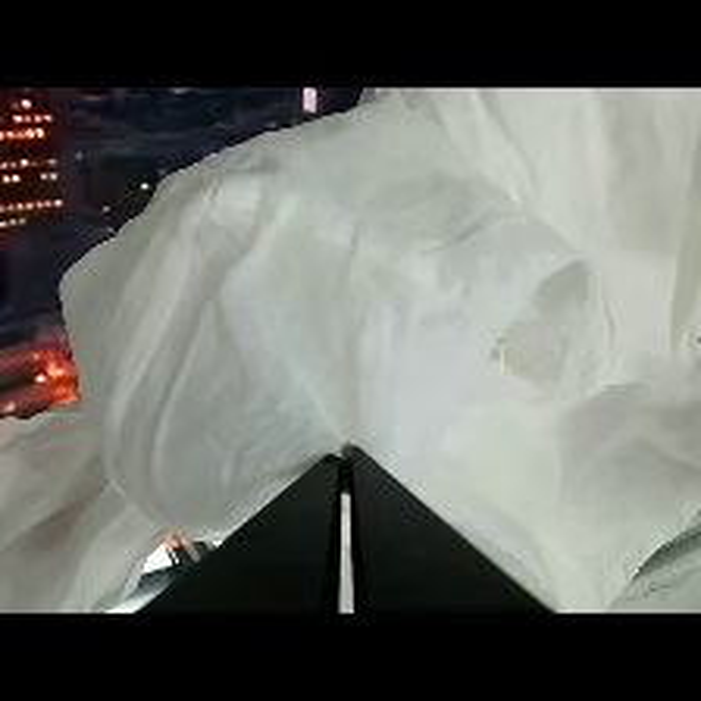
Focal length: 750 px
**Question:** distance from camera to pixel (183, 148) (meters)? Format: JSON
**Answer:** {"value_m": 0.267}

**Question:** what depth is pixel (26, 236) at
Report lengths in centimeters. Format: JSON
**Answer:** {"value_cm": 25.3}

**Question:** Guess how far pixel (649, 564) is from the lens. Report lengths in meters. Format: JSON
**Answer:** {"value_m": 0.483}

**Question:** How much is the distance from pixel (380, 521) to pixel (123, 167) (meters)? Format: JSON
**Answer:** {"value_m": 0.175}

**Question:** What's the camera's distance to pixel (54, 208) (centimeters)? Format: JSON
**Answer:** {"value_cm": 25.4}

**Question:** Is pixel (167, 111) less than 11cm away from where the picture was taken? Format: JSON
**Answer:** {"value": false}

